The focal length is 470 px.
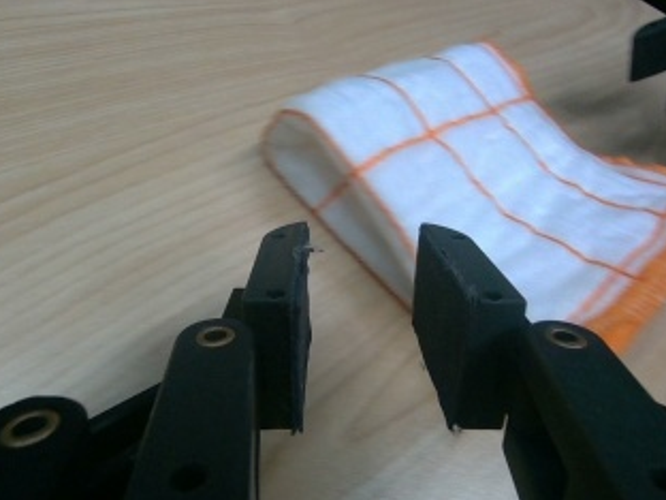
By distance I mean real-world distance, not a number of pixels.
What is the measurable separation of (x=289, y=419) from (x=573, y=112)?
0.846 feet

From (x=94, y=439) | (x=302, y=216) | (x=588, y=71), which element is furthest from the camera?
(x=588, y=71)

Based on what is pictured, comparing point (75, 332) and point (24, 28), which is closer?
point (75, 332)

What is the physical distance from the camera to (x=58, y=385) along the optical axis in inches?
4.54

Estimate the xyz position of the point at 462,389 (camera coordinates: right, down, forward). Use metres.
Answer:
(0.021, 0.023, 0.077)

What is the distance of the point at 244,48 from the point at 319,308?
0.14 meters

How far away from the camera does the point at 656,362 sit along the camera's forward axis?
0.17 metres

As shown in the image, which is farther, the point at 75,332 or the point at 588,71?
the point at 588,71

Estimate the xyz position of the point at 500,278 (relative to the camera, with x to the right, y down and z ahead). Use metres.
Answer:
(0.029, 0.005, 0.080)

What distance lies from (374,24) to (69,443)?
0.27 metres

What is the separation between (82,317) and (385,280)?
0.09 metres

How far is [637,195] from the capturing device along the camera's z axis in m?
0.19

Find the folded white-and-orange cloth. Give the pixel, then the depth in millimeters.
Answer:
(498, 195), 173 millimeters

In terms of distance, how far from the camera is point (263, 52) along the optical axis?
0.23 meters

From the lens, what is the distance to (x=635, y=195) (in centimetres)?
19.4

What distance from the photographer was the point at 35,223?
141 millimetres

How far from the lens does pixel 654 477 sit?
0.157ft

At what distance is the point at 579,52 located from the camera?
31.8cm
